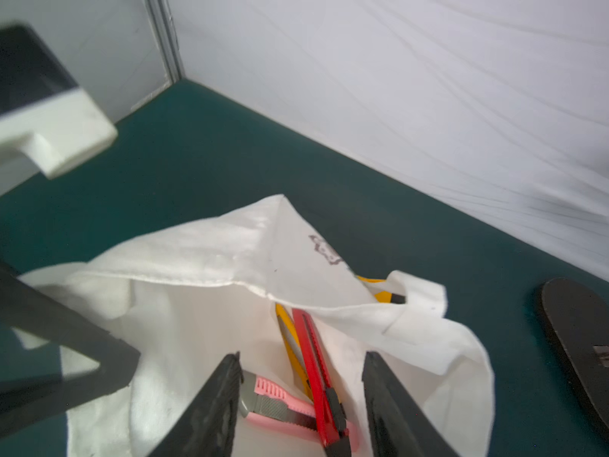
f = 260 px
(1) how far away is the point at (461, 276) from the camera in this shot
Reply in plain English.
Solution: Approximately 45.1 cm.
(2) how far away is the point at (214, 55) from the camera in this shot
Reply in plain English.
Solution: Approximately 55.0 cm.
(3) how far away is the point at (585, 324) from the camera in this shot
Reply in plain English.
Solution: Approximately 42.3 cm.
